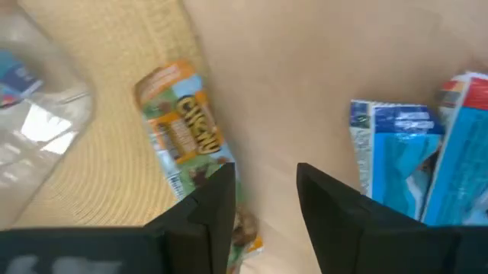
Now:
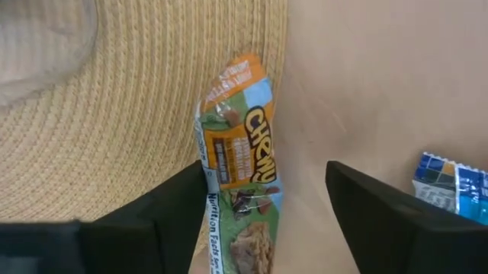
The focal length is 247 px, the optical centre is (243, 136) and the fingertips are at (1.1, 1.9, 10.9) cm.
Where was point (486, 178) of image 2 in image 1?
[400, 111]
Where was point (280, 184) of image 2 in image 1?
[229, 153]
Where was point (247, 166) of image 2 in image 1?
[190, 141]
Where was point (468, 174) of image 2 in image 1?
[384, 111]
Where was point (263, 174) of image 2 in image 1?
[206, 146]
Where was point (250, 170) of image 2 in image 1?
[193, 144]
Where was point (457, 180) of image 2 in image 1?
[375, 119]
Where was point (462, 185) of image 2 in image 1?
[378, 122]
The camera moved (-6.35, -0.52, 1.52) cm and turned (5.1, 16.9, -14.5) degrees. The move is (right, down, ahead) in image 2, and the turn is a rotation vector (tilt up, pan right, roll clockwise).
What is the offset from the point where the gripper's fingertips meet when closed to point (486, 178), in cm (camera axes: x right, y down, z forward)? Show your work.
Same point in image 1: (400, 111)
Lens distortion: small
With the camera's turn undone = (400, 111) rotated by (-5.1, -16.9, 14.5) degrees = (311, 161)
Disparity in x = 311 - 486 = -175 px
Pixels from centre = 311 - 243 = 68 px
Depth = (focal length · move right - pixels from centre · move ahead) / disparity = (247 · (-6.35) - 68 · 1.52) / (-175) = (-1568.45 - 103.36) / (-175) = -1671.81 / (-175) = 9.6 cm
Right of the camera = (x - centre x) · depth / focal length = (486 - 243) · 9.6 / 247 = 9.4 cm
Down from the camera = (y - centre y) · depth / focal length = (178 - 136) · 9.6 / 247 = 1.6 cm
Offset = (right, down, depth) - fingertips = (9.4, 1.6, 9.6) - (1.1, 1.9, 10.9) = (8.3, -0.3, -1.3) cm
Between the fingers? no
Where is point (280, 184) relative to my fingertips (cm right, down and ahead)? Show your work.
Same point in image 1: (229, 153)
Lens distortion: small
With the camera's turn undone = (229, 153) rotated by (-5.1, -16.9, 14.5) degrees = (145, 163)
Disparity in x = 145 - 280 = -135 px
Pixels from centre = 145 - 243 = -98 px
Depth = (focal length · move right - pixels from centre · move ahead) / disparity = (247 · (-6.35) - (-98) · 1.52) / (-135) = (-1568.45 - (-148.96)) / (-135) = -1419.49 / (-135) = 10.5 cm
Right of the camera = (x - centre x) · depth / focal length = (280 - 243) · 10.5 / 247 = 1.6 cm
Down from the camera = (y - centre y) · depth / focal length = (184 - 136) · 10.5 / 247 = 2.0 cm
Offset = (right, down, depth) - fingertips = (1.6, 2.0, 10.5) - (1.1, 1.9, 10.9) = (0.5, 0.1, -0.4) cm
Between the fingers? yes
